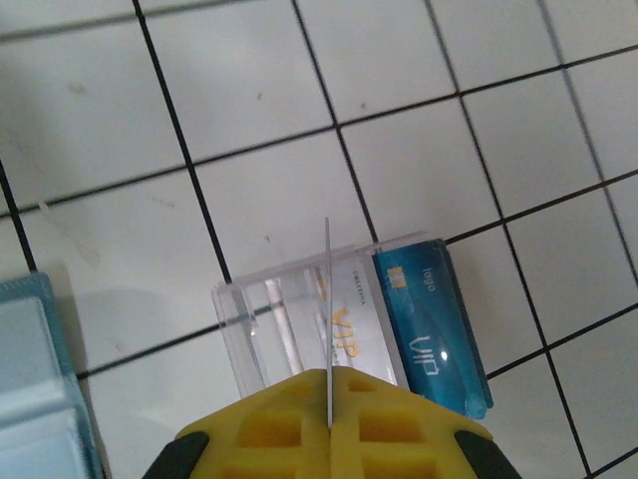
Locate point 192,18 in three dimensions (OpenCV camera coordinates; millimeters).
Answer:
(-81, -145, 251)

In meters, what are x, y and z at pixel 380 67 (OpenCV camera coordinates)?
(0.044, -0.124, 0.277)

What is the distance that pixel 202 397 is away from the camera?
0.768 ft

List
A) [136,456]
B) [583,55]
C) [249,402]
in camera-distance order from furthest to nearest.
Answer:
[583,55], [136,456], [249,402]

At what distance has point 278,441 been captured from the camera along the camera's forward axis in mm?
74

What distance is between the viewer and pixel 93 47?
23.7cm

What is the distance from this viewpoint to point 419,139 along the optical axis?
0.916 ft

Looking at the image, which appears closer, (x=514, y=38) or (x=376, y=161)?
(x=376, y=161)

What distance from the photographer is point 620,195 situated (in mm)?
314

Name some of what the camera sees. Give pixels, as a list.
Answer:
- thin card (328,289)
- clear plastic case (289,324)

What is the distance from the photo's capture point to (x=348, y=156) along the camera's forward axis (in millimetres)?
266

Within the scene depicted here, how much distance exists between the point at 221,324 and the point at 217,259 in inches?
1.55

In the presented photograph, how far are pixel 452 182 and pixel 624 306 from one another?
0.570ft

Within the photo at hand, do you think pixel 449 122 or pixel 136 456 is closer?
pixel 136 456

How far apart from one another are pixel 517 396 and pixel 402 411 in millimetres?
258

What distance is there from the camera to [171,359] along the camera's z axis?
0.232 meters

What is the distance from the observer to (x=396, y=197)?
0.891 ft

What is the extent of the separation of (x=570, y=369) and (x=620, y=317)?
0.201ft
